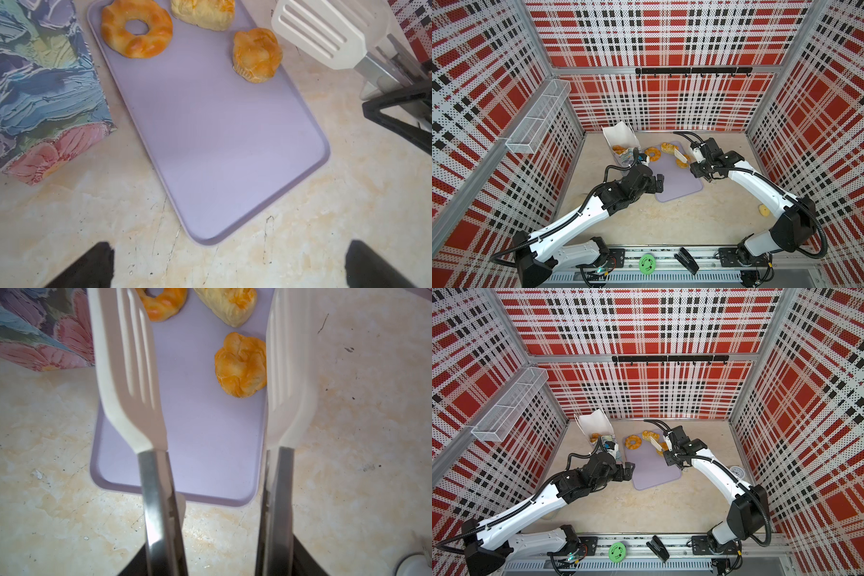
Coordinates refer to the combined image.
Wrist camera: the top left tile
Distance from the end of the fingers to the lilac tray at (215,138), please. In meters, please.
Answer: 0.267 metres
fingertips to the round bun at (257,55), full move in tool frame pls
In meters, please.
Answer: right by 0.049 metres, up by 0.003 metres and forward by 0.318 metres
